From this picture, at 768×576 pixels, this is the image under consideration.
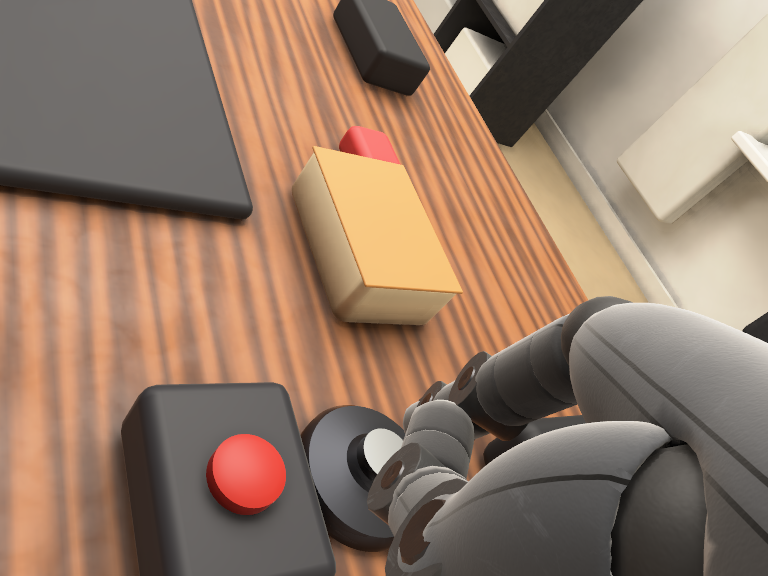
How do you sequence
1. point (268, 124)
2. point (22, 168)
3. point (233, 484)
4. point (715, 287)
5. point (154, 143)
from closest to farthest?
point (233, 484) < point (22, 168) < point (154, 143) < point (268, 124) < point (715, 287)

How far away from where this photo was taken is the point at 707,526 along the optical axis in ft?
0.235

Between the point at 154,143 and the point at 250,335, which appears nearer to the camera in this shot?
the point at 250,335

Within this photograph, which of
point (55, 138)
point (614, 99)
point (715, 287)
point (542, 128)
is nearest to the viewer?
point (55, 138)

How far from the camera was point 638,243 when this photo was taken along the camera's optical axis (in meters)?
2.761

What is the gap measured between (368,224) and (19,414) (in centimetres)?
28.6

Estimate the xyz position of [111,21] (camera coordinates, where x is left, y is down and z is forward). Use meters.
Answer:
(0.237, -0.232, 0.576)

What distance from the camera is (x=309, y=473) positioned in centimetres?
37.0

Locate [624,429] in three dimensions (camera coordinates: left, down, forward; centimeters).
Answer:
(-3.2, 1.9, 8.9)

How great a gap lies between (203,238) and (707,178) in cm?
229.9

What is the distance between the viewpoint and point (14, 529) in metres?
0.319

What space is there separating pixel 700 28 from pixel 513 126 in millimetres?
807

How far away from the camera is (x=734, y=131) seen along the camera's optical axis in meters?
2.303

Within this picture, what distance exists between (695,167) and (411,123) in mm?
1952

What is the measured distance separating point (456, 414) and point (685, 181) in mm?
2549

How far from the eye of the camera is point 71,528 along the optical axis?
0.333 meters

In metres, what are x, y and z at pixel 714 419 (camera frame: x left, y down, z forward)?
(-0.040, 0.016, 0.080)

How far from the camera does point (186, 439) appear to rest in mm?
341

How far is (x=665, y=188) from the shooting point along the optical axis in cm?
249.0

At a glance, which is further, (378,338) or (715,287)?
(715,287)

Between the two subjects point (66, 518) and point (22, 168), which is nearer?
point (66, 518)

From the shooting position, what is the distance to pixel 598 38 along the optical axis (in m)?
2.476

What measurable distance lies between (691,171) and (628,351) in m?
2.588
